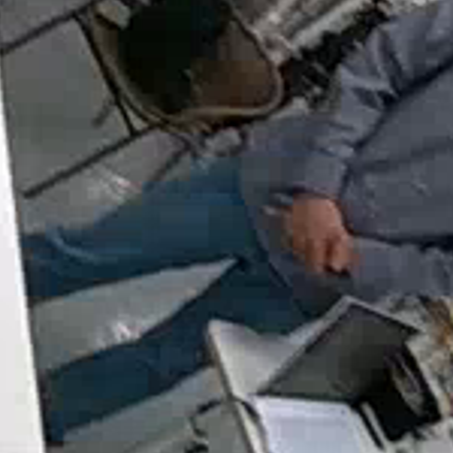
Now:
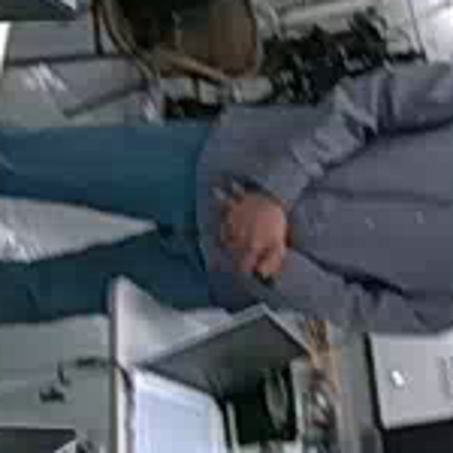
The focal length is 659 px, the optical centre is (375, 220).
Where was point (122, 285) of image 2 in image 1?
[214, 325]
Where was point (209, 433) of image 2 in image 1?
[353, 437]
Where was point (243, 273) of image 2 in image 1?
[316, 274]
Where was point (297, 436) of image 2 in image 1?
[442, 414]
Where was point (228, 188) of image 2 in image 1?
[274, 202]
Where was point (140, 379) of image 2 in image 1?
[262, 405]
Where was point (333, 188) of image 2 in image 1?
[371, 164]
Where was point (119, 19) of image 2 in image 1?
[139, 97]
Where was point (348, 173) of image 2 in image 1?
[380, 144]
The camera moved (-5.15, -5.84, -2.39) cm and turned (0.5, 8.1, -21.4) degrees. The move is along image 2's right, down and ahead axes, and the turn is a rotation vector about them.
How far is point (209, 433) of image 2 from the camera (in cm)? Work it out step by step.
Match in image 1: (353, 437)
Lens distortion: small
With the camera's turn undone = (353, 437) rotated by (-0.5, -8.1, 21.4) degrees = (179, 407)
Disparity in x = 179 - 209 = -30 px
Pixels from centre = 179 - 375 = -196 px
Depth = (focal length * move right - pixels from centre * move ahead) / disparity = (659 * (-5.15) - (-196) * (-2.39)) / (-30) = (-3393.85 - 468.44) / (-30) = -3862.29 / (-30) = 128.7 cm
